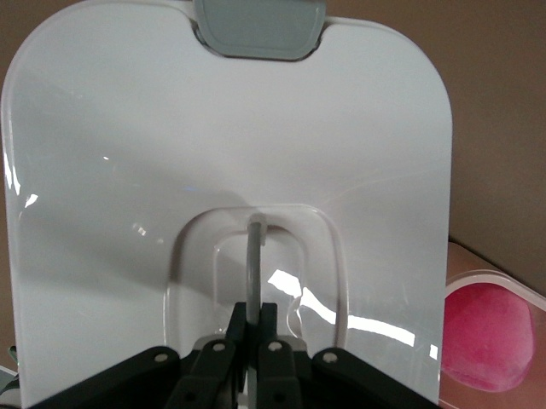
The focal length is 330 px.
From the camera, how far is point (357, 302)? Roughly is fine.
8 inches
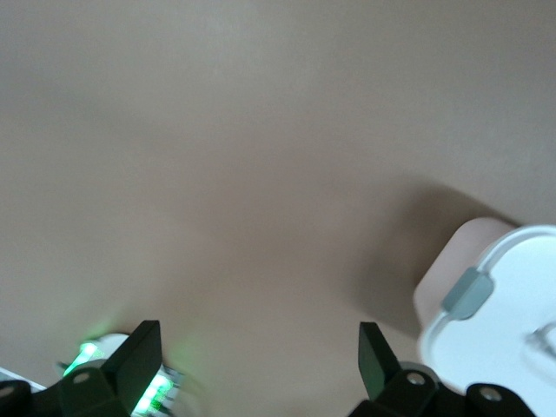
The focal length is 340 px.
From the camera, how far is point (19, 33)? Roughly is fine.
20 inches
